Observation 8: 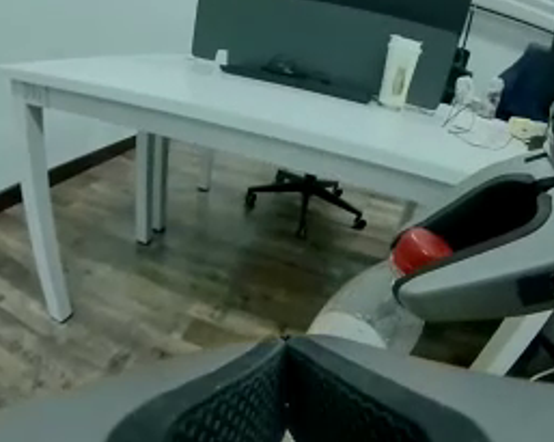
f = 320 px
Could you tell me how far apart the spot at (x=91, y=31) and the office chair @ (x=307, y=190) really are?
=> About 1464 millimeters apart.
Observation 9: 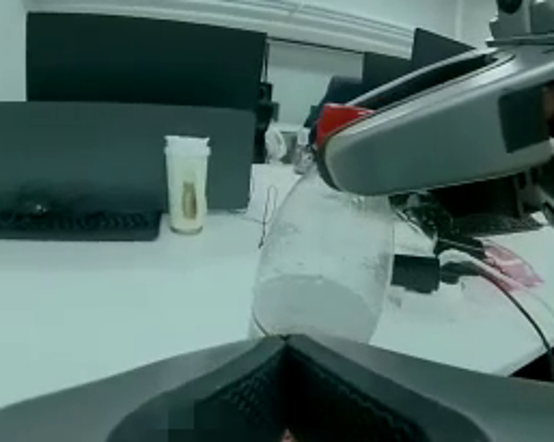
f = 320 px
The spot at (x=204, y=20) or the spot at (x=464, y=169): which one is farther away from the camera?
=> The spot at (x=204, y=20) is deeper.
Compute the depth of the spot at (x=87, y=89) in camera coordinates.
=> Its depth is about 689 millimeters.
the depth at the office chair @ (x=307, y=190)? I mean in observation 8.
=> The office chair @ (x=307, y=190) sits about 1765 millimeters away.
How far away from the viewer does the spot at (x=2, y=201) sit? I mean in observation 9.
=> That's 604 millimeters.
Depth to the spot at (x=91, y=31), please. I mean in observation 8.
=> 1413 millimeters, roughly.
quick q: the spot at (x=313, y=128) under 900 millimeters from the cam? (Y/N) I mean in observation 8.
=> Y
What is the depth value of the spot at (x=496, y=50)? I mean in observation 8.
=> It's 3048 millimeters away.
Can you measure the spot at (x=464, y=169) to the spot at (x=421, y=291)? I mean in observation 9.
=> Around 412 millimeters, point to point.
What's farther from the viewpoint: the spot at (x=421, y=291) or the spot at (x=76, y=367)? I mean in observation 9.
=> The more distant is the spot at (x=421, y=291).
